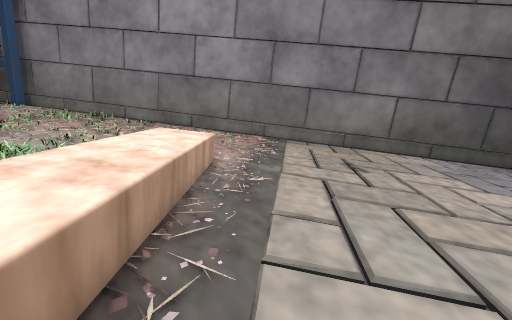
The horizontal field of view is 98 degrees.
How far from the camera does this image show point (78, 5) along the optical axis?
1145mm

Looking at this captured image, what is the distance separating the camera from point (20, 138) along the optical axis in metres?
0.555

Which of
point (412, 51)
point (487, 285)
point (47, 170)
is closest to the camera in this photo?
point (47, 170)

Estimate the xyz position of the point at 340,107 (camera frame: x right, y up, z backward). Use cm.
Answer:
(39.8, 24.8, -104.9)

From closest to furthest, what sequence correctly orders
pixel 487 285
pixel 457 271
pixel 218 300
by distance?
pixel 218 300 < pixel 487 285 < pixel 457 271

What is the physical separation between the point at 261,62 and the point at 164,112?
1.882 feet

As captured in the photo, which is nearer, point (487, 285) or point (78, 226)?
point (78, 226)

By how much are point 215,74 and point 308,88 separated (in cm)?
46.2

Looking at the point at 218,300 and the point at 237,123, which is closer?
the point at 218,300

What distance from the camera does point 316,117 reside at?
3.530 feet

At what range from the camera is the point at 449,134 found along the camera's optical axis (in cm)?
100.0

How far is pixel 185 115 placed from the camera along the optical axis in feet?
3.866

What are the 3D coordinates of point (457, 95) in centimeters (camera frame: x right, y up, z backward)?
(87.3, 27.9, -96.4)

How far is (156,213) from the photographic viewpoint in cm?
24.1

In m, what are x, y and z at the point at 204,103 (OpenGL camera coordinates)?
(-0.266, 0.292, -1.149)

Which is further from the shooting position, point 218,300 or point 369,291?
point 369,291

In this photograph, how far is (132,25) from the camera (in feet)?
3.683

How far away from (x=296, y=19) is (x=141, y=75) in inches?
32.46

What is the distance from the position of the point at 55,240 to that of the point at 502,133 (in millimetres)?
1460

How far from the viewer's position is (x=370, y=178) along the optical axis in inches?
22.19

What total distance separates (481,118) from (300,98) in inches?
30.78

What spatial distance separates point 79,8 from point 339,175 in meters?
1.508

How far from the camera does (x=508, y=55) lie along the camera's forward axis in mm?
906
